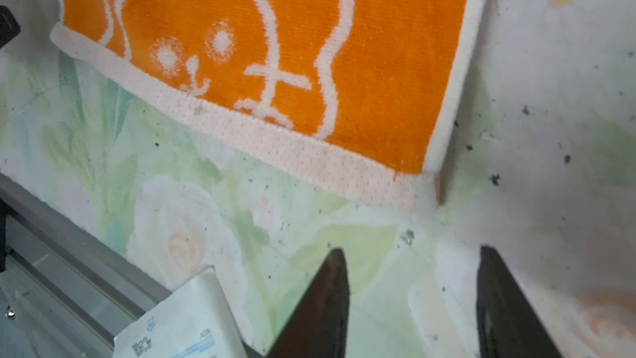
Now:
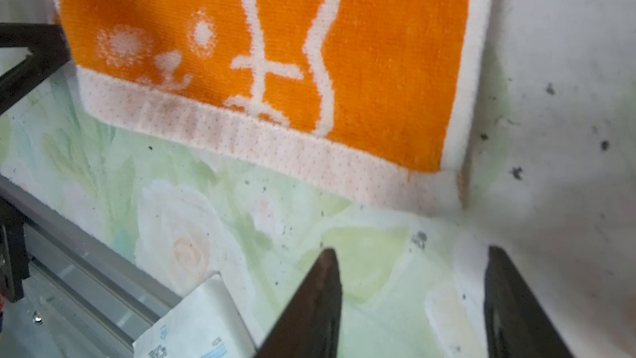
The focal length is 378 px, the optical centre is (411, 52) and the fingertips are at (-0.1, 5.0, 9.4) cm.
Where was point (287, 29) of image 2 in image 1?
[301, 45]
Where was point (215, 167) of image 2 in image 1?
[221, 165]
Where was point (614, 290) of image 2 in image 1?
[571, 282]
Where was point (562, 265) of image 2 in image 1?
[529, 261]
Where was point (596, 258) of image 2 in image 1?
[557, 255]
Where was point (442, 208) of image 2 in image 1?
[421, 205]
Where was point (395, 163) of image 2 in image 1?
[384, 165]
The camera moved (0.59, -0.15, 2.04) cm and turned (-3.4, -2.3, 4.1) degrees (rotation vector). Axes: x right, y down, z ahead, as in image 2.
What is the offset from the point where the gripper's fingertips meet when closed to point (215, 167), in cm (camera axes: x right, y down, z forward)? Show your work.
Same point in image 1: (221, 165)
Lens distortion: small
Corrected for the turn = (221, 165) rotated by (3.4, 2.3, -4.1) degrees = (250, 151)
Shift in x = 250 − 215 = 35 px
Pixels from centre = 250 − 411 = -161 px
Depth = (focal length × move right − pixels from centre × move ahead) ÷ shift = (378 × 0.59 − (-161) × 2.04) ÷ 35 = (223.02 − (-328.44)) ÷ 35 = 551.46 ÷ 35 = 15.8 cm
Right of the camera ≈ -8.2 cm
Down from the camera ≈ 4.4 cm
Offset = (right, down, depth) − fingertips = (-8.2, 4.4, 15.8) − (-0.1, 5.0, 9.4) = (-8.1, -0.6, 6.4) cm
Between the fingers? no
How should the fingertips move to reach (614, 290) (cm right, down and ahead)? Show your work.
Same point in image 1: (571, 282)
Lens distortion: small
Corrected for the turn = (571, 282) rotated by (3.4, 2.3, -4.1) degrees = (599, 244)
Shift in y = 244 − 290 = -46 px
Pixels from centre = 244 − 52 = 192 px
Depth = (focal length × move down − pixels from centre × move ahead) ÷ shift = (378 × (-0.15) − 192 × 2.04) ÷ (-46) = (-56.7 − 391.68) ÷ (-46) = -448.38 ÷ (-46) = 9.7 cm
Right of the camera ≈ 5.3 cm
Down from the camera ≈ 5.7 cm
Offset = (right, down, depth) − fingertips = (5.3, 5.7, 9.7) − (-0.1, 5.0, 9.4) = (5.4, 0.7, 0.3) cm
Between the fingers? no
